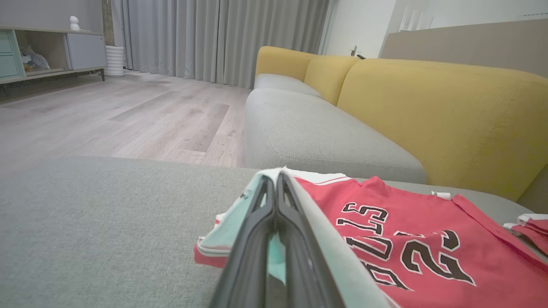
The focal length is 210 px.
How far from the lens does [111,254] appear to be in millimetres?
191

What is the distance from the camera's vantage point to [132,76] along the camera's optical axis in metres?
2.74

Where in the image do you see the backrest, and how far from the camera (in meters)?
[449,119], 0.668 meters

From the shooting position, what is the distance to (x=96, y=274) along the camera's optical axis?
0.566 feet

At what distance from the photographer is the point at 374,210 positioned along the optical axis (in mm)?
298

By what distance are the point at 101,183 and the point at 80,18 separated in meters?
3.13

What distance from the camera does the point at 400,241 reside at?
23.4 centimetres

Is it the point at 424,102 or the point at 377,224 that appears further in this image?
the point at 424,102

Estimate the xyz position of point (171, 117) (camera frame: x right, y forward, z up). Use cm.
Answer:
(-79.7, 162.7, 35.4)

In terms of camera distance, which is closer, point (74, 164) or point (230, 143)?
point (74, 164)

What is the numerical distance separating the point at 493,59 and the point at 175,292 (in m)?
1.30

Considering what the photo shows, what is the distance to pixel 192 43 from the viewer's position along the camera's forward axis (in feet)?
10.18

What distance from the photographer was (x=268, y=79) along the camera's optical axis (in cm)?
206.7

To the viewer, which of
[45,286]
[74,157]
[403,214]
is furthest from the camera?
[74,157]

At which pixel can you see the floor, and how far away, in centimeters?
[128, 116], 150.1 centimeters

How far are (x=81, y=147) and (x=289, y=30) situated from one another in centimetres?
311.8

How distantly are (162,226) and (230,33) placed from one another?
3530 millimetres

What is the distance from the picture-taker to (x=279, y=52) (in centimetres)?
255.6

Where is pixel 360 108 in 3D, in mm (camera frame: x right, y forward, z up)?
(518, 1246, 322)
